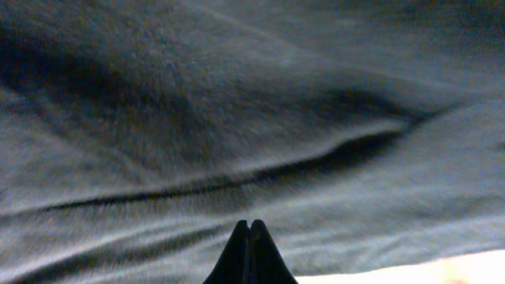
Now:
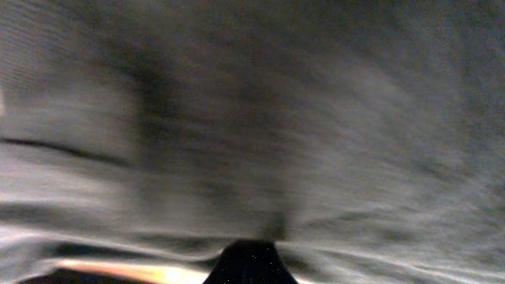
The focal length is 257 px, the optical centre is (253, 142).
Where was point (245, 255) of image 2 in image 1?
on the gripper
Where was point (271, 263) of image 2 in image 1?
on the gripper
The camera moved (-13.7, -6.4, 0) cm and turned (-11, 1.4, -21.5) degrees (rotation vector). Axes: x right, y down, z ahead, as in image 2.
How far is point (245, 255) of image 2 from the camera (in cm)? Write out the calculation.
Match in image 1: it moves with the camera, so can't triangulate
Depth by eye ≈ 6.8 cm
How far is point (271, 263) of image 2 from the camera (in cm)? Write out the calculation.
Match in image 1: it moves with the camera, so can't triangulate
Depth by eye ≈ 6.3 cm
